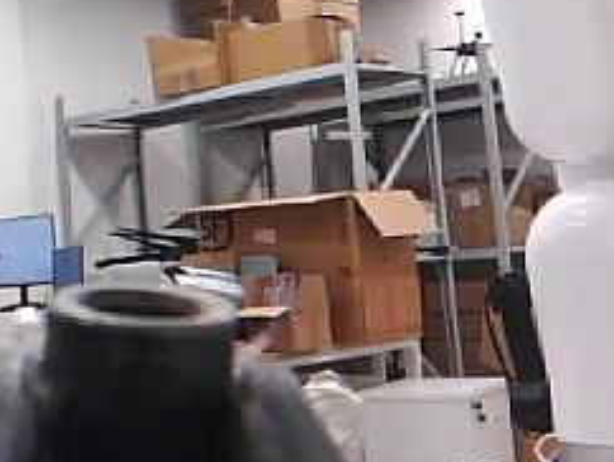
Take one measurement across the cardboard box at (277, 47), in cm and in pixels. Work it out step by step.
Physical size: about 42.0 cm
Endpoints: (229, 57), (341, 36)
Apparent size = sqrt((341 - 229)^2 + (57 - 36)^2) = 114 px
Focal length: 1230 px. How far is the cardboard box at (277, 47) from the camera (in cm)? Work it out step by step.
Distance from the camera = focal length * physical size / apparent size = 1230 * 42.0 / 114 = 453.2 cm
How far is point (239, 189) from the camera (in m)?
5.40
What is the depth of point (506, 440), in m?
3.41
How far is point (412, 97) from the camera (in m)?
4.61
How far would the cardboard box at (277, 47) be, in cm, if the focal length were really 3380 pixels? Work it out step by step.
Distance from the camera = focal length * physical size / apparent size = 3380 * 42.0 / 114 = 1245.3 cm
